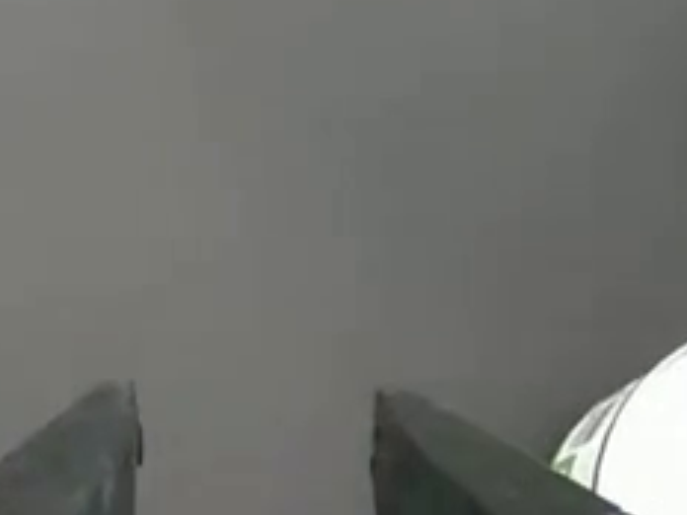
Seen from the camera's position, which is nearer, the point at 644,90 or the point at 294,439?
the point at 294,439

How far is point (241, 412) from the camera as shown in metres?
0.20

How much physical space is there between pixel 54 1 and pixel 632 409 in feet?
0.52

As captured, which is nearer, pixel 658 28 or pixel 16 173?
pixel 16 173

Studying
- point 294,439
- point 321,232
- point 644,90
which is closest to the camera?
point 294,439

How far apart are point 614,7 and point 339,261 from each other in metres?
0.10

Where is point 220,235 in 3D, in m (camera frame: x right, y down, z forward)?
(-0.027, -0.005, 0.211)

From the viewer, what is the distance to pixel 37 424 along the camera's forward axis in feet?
0.61

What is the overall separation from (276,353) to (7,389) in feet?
0.18

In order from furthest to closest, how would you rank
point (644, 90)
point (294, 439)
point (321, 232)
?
1. point (644, 90)
2. point (321, 232)
3. point (294, 439)

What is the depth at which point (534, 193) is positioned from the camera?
23.0cm

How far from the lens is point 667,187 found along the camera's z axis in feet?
0.78

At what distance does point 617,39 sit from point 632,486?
0.13m

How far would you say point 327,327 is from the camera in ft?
0.68

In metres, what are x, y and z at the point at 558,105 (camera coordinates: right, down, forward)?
(0.050, -0.036, 0.242)

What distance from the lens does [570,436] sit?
202 mm

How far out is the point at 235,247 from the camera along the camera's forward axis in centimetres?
21.0

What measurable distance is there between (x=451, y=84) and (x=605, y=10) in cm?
4.9

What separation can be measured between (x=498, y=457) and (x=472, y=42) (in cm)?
17.3

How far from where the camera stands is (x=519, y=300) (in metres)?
0.22

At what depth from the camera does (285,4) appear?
0.24 m

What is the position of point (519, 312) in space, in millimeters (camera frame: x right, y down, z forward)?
(36, 12, 217)

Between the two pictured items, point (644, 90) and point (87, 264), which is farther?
point (644, 90)
